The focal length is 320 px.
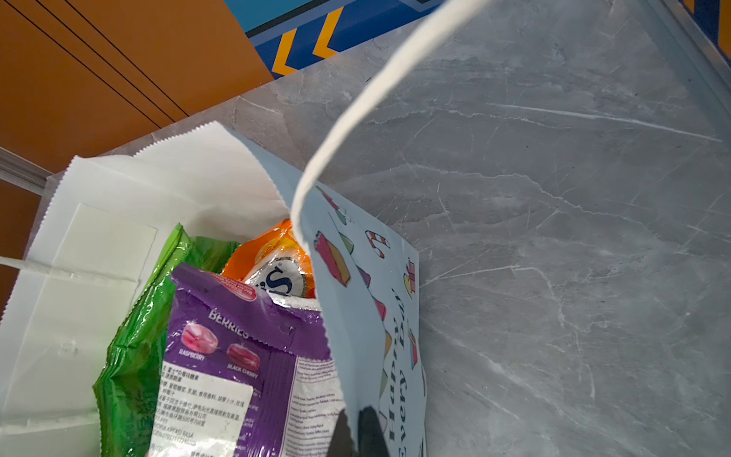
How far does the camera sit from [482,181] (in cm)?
39.6

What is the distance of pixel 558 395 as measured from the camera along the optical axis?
0.968ft

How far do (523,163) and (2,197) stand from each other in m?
0.990

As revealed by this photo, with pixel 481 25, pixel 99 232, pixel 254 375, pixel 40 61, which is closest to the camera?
pixel 254 375

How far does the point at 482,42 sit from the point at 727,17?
10.77 inches

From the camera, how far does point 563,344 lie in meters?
0.309

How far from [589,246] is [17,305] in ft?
1.474

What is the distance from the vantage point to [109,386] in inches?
7.08

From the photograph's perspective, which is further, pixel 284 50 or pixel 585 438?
pixel 284 50

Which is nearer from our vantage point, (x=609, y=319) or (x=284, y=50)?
(x=609, y=319)

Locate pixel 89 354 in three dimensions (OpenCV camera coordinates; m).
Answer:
(-0.167, 0.072, 0.187)

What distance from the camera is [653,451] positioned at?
0.263 metres

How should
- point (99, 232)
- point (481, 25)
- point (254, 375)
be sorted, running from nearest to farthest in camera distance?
1. point (254, 375)
2. point (99, 232)
3. point (481, 25)

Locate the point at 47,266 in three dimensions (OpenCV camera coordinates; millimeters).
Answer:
(-175, 20, 170)

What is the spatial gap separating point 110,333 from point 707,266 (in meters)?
0.484

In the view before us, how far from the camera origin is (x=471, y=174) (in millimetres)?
403

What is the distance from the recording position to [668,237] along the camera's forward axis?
317 millimetres

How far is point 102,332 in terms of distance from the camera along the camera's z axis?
0.191 m

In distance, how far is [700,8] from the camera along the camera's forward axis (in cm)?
43.3

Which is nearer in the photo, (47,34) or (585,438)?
(585,438)

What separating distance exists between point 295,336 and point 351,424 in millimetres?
84

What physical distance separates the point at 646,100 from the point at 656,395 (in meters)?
0.292

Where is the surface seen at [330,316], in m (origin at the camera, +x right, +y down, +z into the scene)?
(-0.010, 0.023, 0.089)
